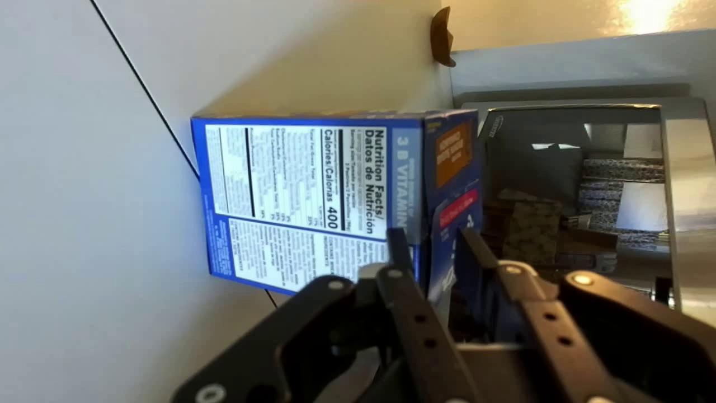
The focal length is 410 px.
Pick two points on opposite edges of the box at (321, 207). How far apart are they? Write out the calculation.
Physical size ≈ 15.4 cm
Endpoints: (204, 210), (480, 203)
Size in the image = √((480 - 204)² + (210 - 203)²) = 276 px
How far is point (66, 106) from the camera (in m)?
0.17
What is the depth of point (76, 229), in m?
0.18
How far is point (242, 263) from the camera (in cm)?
23.0
